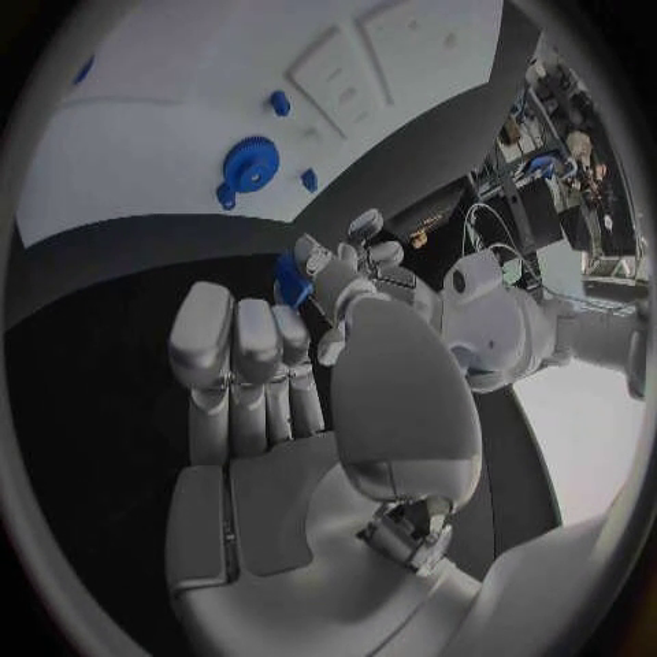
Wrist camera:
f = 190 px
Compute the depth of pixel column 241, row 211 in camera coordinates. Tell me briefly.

Maybe 229 mm.

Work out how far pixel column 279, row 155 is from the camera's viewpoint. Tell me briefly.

171 mm or so.

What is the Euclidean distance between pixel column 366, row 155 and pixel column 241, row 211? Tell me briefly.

Straight line: 200 mm.

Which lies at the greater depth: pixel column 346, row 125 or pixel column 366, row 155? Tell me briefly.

Pixel column 366, row 155 is the more distant one.

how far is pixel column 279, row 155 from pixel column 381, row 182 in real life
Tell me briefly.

Somewhere around 256 mm.

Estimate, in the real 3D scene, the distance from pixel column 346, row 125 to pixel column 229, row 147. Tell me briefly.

Around 129 mm, point to point.

